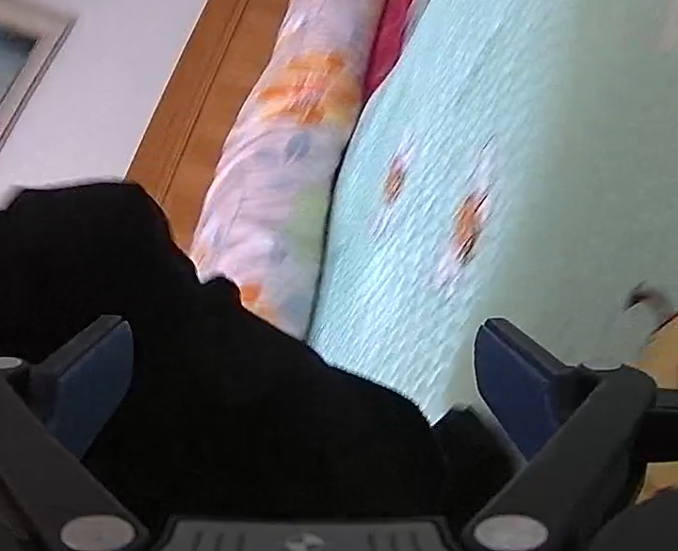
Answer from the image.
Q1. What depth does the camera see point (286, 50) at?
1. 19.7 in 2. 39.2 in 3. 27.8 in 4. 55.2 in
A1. 4. 55.2 in

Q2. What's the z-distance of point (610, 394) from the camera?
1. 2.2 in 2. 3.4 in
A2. 2. 3.4 in

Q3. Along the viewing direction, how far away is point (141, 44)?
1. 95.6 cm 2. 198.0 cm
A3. 2. 198.0 cm

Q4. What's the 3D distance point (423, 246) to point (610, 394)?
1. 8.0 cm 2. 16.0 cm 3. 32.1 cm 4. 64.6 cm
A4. 4. 64.6 cm

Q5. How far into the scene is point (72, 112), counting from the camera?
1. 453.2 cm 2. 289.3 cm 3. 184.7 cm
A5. 3. 184.7 cm

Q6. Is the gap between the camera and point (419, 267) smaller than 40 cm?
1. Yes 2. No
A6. 2. No

